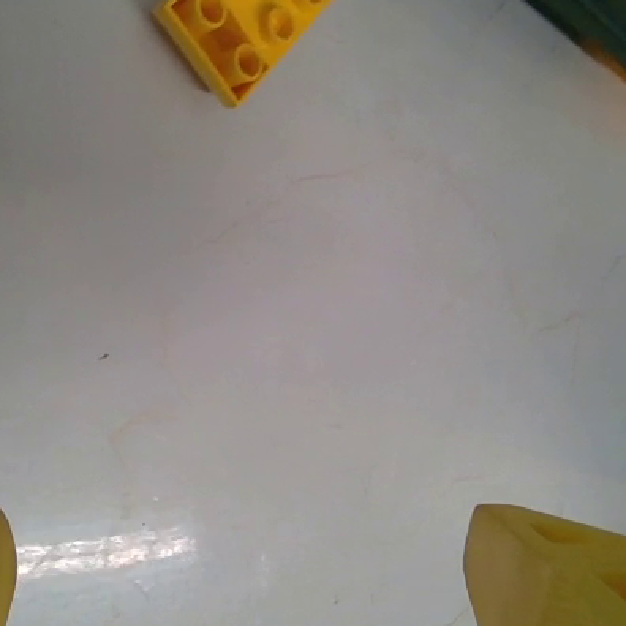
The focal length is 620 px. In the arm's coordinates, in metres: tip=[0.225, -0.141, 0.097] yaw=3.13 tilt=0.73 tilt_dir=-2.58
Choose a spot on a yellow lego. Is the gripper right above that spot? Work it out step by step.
Yellow lego: at (244, 8)
Spot straight below the gripper: (43, 425)
Offset right in the picture ~ 0.049 m
Offset up in the picture ~ 0.108 m
Picture right, in the arm's axes = (cos(yaw), sin(yaw)) = (cos(3.13), sin(3.13)) = (-1.000, 0.012)
Picture up, in the arm's axes = (-sin(yaw), cos(yaw)) = (-0.012, -1.000)
Move = offset right * picture right + offset up * picture up = 0.049 * (-1.000, 0.012) + 0.108 * (-0.012, -1.000) = (-0.050, -0.107) m
Goal = tip + move = (0.225, -0.141) + (-0.050, -0.107) = (0.175, -0.248) m
Distance to move = sqrt((-0.050)**2 + (-0.107)**2) = 0.118 m
Lined up (within 0.02 m)? 0.118 >= 0.02, so no
